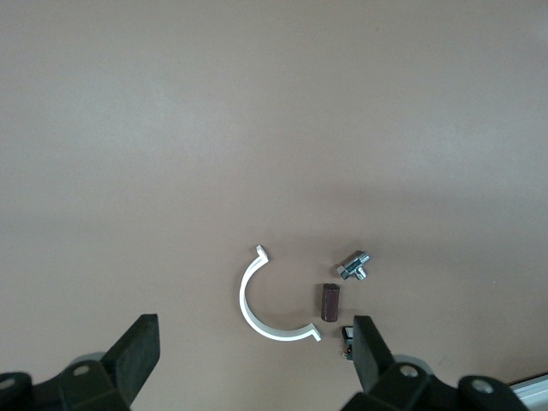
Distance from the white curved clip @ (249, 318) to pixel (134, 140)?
Somewhere around 35.6 centimetres.
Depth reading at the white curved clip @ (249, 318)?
Its depth is about 57.4 centimetres.
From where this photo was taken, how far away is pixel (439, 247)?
Its depth is about 58.7 centimetres.
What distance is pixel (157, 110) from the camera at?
Roughly 53.5 centimetres from the viewpoint.
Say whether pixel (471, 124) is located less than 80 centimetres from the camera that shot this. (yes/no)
Yes.
